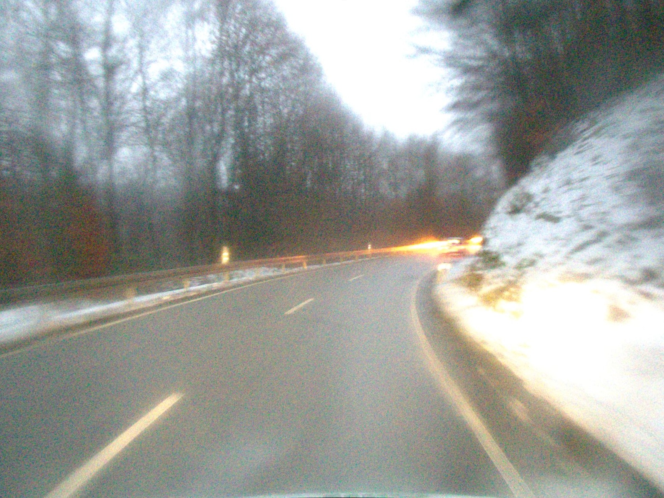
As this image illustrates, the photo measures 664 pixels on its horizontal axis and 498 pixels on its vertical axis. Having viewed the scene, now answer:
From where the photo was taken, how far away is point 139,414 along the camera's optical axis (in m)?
6.08

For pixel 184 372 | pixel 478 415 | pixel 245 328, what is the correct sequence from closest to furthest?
1. pixel 478 415
2. pixel 184 372
3. pixel 245 328

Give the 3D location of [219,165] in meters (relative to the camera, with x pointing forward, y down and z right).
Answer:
(37.37, -4.43, -6.28)

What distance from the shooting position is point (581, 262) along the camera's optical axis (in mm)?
10692

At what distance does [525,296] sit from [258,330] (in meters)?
4.59

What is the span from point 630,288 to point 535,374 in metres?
3.51

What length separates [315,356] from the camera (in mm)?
9428

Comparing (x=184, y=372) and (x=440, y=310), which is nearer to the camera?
(x=184, y=372)

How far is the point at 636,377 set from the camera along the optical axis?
7086 mm

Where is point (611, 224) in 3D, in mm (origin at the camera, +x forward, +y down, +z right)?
(10271, -357, 4310)

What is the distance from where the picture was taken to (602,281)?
1025 cm

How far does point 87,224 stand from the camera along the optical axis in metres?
22.0

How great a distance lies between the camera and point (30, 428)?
5585mm

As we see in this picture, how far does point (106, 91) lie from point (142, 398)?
1234 inches

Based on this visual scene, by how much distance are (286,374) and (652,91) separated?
10.5 meters

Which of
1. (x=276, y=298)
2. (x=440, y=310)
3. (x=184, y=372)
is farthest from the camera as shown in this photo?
(x=276, y=298)

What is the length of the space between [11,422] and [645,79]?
50.3 ft

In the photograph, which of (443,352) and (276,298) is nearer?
(443,352)

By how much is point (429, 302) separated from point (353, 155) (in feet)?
88.0

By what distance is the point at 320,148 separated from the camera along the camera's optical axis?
1681 inches

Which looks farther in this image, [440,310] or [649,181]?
[440,310]

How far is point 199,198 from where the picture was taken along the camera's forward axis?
33264 millimetres

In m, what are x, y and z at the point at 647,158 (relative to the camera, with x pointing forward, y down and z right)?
(12.15, -1.57, 5.76)
